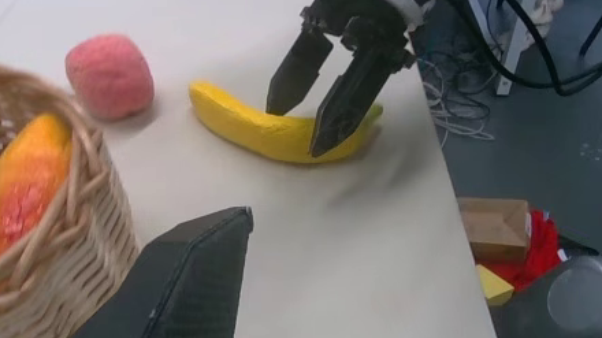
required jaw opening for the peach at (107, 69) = 2.1 inches.
